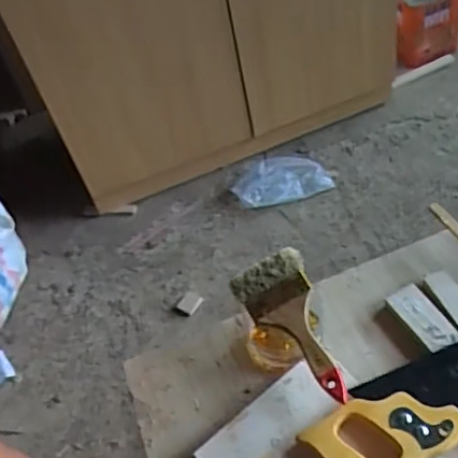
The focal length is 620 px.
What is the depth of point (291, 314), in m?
0.64
